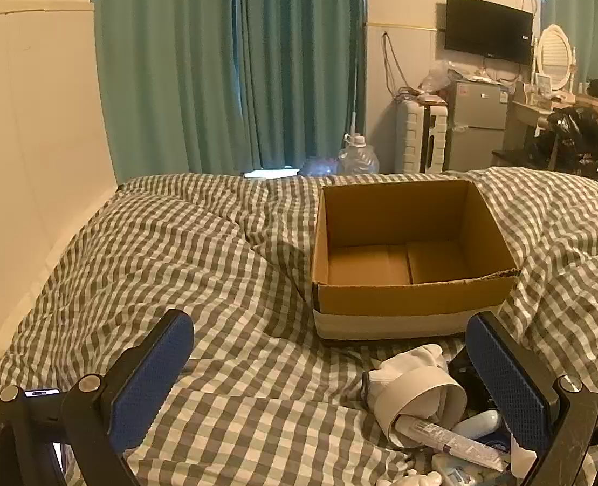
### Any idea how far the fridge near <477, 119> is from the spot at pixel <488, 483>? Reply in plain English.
Close to 69 inches.

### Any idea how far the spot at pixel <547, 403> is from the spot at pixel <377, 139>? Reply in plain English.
Close to 84 inches.

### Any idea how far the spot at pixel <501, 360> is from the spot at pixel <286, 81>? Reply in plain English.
Close to 85 inches.

